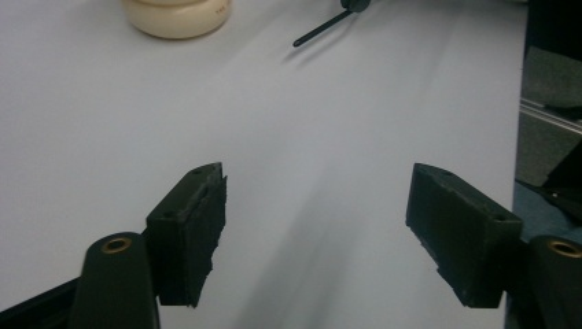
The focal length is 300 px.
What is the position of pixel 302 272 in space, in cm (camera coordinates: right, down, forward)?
(0.7, 6.3, 17.5)

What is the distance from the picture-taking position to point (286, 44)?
287 mm

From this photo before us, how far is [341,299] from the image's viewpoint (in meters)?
0.168

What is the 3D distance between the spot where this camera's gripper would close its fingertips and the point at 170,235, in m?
0.060

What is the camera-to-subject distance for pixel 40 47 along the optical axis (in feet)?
0.859

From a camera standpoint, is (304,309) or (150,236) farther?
(304,309)

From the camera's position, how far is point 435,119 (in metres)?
0.248

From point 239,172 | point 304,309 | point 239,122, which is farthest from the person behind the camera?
point 239,122

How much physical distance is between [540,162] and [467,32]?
1.051 metres

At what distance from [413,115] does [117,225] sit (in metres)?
0.233

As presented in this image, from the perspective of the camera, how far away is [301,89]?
0.837ft

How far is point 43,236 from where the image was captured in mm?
175

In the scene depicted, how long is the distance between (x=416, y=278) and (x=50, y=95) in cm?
29.8

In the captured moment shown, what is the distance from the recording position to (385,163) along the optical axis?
0.724ft

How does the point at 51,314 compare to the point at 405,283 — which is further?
the point at 405,283

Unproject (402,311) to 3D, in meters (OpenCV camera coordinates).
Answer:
(0.063, 0.083, 0.167)

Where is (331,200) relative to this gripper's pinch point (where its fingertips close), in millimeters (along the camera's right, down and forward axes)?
(17, 17, 87)

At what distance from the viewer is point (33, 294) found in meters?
0.158

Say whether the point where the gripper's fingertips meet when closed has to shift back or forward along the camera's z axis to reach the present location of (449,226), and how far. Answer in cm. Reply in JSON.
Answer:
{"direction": "back", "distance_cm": 3.2}

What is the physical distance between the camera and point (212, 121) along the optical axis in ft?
0.755

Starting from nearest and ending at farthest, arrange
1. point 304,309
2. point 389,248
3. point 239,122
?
point 304,309 → point 389,248 → point 239,122

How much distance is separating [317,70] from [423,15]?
161 mm

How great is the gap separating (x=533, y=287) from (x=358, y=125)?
0.187 metres

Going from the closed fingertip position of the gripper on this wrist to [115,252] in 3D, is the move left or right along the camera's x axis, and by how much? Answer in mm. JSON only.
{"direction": "left", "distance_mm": 47}

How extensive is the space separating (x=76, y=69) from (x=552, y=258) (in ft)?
1.048

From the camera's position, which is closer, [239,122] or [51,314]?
[51,314]

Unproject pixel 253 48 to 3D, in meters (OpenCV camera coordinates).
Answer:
(-0.036, -0.110, 0.280)
